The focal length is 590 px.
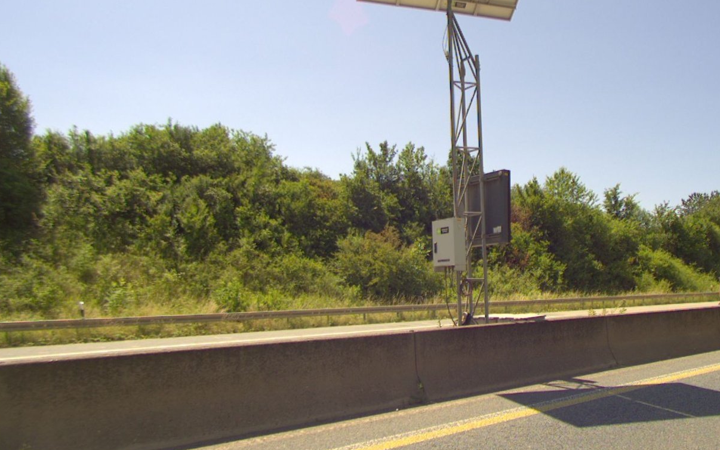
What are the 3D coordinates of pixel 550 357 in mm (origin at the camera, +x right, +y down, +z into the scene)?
(2714, 1812, 8120)

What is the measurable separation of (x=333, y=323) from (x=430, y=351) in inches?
787

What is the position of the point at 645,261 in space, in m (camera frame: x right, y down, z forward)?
(25.35, 3.01, 49.90)

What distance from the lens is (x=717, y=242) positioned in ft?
211

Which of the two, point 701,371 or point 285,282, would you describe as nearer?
point 701,371

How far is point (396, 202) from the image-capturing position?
41.0m

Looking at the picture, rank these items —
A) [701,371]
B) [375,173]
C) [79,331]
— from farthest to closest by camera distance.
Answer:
[375,173] → [79,331] → [701,371]

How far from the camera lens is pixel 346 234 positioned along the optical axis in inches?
1488

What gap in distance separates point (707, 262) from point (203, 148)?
5372cm

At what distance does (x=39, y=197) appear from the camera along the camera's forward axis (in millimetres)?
30772

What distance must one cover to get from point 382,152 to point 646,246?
26.7 metres

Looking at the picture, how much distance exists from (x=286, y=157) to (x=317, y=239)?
28.2ft

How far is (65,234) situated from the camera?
2957cm

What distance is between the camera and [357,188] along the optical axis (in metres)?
39.1

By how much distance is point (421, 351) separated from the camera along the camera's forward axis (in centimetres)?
689

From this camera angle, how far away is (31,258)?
2721 centimetres

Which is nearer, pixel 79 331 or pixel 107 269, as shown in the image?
pixel 79 331

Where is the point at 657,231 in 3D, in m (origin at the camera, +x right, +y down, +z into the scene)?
(31.86, 0.61, 60.38)

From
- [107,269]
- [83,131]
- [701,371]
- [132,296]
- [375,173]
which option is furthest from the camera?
[375,173]

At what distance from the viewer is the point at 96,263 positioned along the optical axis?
28596 millimetres

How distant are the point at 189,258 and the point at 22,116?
36.2ft

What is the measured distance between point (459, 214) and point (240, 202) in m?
28.5

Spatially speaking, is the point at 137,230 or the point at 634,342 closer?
the point at 634,342
